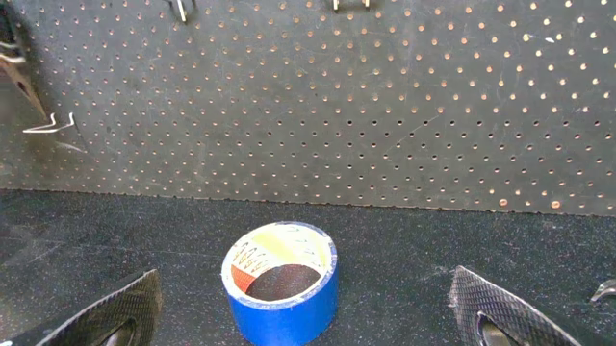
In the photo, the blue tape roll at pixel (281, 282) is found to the left of the gripper.
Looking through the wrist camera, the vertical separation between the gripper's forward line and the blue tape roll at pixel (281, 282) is 15.0 centimeters down.
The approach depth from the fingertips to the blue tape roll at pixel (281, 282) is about 13.5 centimeters.
